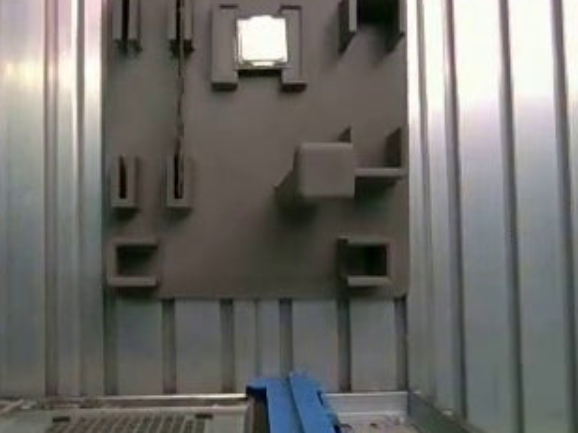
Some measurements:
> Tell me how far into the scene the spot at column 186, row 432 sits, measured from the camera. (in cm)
39 centimetres.
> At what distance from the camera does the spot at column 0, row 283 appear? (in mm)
491 millimetres.
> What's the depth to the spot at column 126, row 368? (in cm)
49 centimetres.
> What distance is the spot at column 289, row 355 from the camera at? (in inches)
20 inches.
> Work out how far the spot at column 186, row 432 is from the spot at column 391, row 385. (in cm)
17 centimetres.
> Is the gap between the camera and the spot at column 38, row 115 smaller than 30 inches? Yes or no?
Yes.
